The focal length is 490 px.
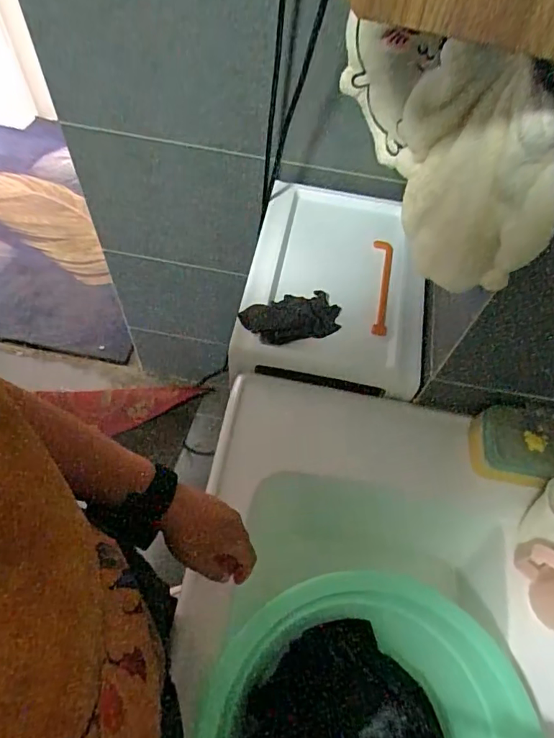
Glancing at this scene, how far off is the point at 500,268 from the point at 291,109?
0.40 m

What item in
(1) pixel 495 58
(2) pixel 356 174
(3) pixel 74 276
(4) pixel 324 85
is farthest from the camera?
(3) pixel 74 276

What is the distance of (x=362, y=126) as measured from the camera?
711 mm

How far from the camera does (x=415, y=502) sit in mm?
681

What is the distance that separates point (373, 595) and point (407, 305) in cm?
38.4

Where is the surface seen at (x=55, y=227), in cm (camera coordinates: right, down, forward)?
(-79.6, -50.7, 174.6)

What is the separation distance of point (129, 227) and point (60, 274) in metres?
0.81

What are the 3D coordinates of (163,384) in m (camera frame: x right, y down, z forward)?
(-0.341, 0.047, 1.465)

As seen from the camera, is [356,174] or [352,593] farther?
[356,174]

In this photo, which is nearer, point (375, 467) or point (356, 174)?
point (375, 467)

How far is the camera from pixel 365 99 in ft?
1.79

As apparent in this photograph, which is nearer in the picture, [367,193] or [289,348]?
[289,348]

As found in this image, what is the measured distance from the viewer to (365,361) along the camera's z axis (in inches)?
25.71

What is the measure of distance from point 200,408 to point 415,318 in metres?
0.87

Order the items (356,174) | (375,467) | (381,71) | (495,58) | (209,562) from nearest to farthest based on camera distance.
1. (495,58)
2. (209,562)
3. (381,71)
4. (375,467)
5. (356,174)

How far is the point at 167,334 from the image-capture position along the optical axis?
139.6 centimetres

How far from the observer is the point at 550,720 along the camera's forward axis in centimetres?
50.7

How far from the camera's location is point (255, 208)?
0.90 m

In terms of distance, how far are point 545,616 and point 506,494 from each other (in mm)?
141

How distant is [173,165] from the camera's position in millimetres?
806

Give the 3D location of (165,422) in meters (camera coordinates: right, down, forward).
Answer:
(-0.323, 0.156, 1.415)

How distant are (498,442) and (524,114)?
0.42 m

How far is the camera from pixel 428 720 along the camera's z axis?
523mm
